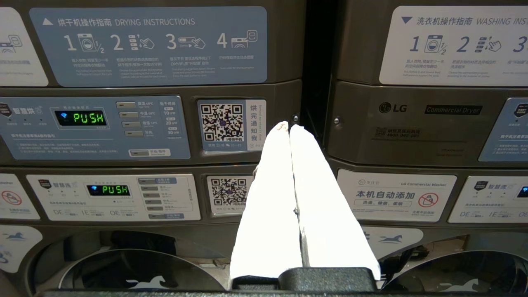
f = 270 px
### What's the actual width across the QR sticker at 222,116?
About 0.063 m

### Give me the depth of the QR code label at 228,187.
About 0.475 m

### From this vantage point, how far off is the QR sticker at 222,116?
About 0.406 m

